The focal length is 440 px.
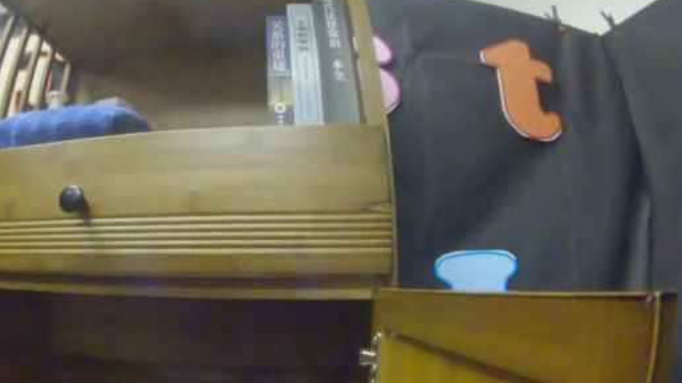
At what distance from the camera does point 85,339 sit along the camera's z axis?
53.5 centimetres

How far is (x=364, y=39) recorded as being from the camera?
42.5 centimetres

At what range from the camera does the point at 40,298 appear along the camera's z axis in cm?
52.5

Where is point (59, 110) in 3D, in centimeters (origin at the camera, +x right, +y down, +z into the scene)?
(-28.7, -11.2, 37.0)

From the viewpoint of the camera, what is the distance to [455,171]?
78.0 cm

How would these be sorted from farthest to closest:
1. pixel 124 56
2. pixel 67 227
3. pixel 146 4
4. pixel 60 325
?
pixel 124 56 > pixel 146 4 > pixel 60 325 > pixel 67 227

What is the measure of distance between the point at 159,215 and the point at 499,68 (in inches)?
31.95

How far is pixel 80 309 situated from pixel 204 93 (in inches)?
19.37

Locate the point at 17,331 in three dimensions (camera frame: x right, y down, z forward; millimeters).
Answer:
(-471, 225, 457)

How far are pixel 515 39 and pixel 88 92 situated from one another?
955 mm

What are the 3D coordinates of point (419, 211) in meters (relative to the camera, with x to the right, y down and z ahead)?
(0.143, 0.037, 0.756)

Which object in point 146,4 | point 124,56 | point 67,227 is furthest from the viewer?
point 124,56

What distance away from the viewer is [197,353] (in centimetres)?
54.6

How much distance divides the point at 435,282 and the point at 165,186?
1.751 feet

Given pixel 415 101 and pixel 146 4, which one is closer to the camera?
pixel 146 4

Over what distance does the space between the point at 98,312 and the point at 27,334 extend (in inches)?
5.01

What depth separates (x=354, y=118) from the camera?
45.2 centimetres

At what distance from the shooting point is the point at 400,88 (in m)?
0.83

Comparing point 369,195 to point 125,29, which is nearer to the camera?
point 369,195

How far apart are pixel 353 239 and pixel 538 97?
28.84 inches

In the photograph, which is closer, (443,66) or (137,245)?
(137,245)

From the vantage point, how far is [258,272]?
1.002 ft

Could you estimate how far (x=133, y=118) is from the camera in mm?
425
